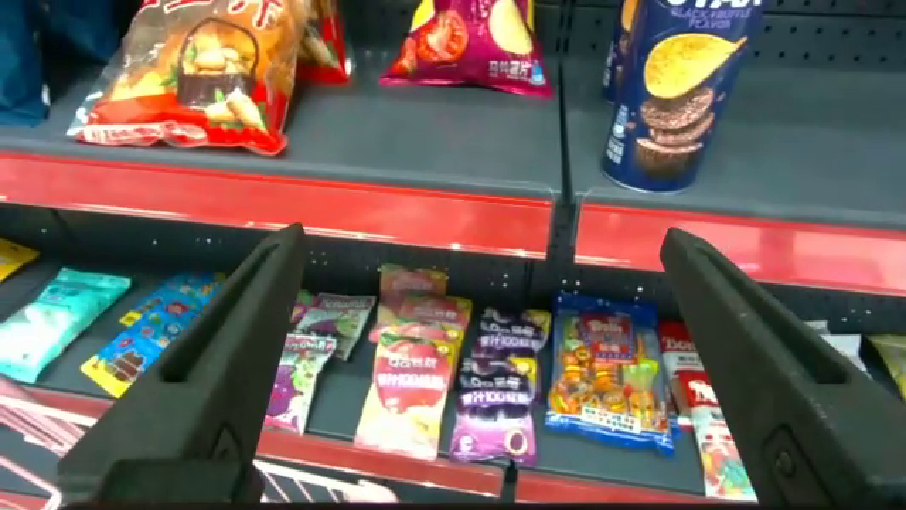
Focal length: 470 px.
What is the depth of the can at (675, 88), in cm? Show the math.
Real size ≈ 6.0 cm
Endpoints: (625, 76), (725, 101)
Size in the image = √((725 - 625)² + (101 - 76)²) = 103 px
Distance from the camera = focal length · real size / size in the image = 470 · 6.0 / 103 = 27.4 cm
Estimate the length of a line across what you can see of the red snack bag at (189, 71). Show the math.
Real size ≈ 16.1 cm
Endpoints: (108, 66), (292, 78)
Size in the image = √((292 - 108)² + (78 - 66)²) = 184 px
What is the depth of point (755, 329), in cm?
9.0
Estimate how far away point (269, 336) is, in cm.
10.1
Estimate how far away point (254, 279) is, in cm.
10.4
